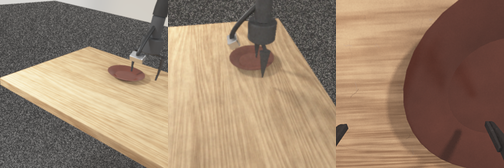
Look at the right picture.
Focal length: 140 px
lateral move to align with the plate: right: 4.8 cm
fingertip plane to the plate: 2.0 cm
